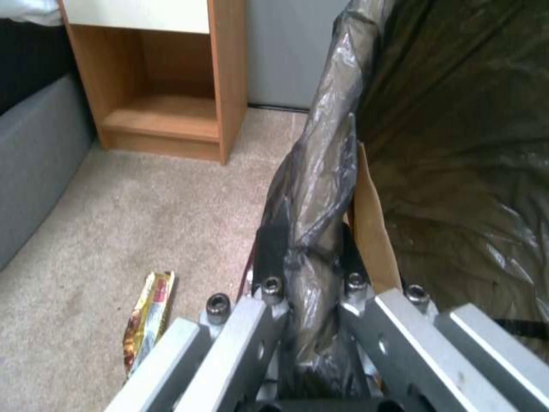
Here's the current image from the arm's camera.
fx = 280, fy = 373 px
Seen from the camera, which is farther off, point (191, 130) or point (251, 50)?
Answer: point (251, 50)
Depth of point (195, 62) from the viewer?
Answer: 1003 mm
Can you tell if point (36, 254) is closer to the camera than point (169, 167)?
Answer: yes
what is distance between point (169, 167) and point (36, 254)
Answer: 341 mm
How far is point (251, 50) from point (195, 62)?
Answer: 207 mm
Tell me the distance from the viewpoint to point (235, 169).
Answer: 827 mm
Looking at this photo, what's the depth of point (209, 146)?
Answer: 837 mm
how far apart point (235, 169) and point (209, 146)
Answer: 98 mm
